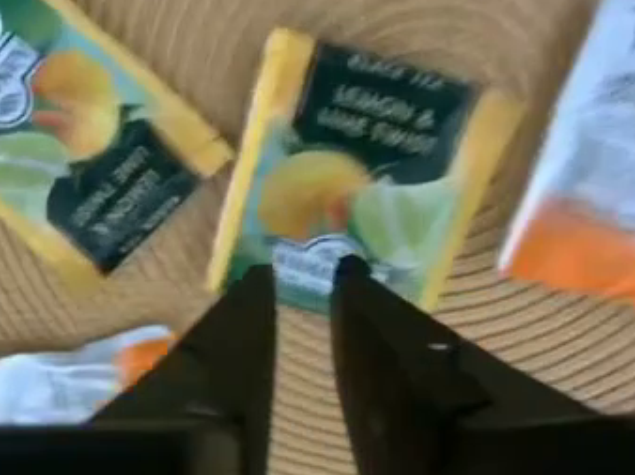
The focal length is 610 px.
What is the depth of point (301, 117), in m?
0.163
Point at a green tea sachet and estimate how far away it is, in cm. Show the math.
Location: (376, 137)
Edges: (241, 157), (472, 217)
Size in pixels = √((472 - 241)² + (217 - 157)²) = 239 px
Real size ≈ 6.4 cm
Distance from the camera = focal length × real size / size in pixels = 610 × 6.4 / 239 = 16.3 cm
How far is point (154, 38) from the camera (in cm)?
16.3
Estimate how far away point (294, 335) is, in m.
0.188
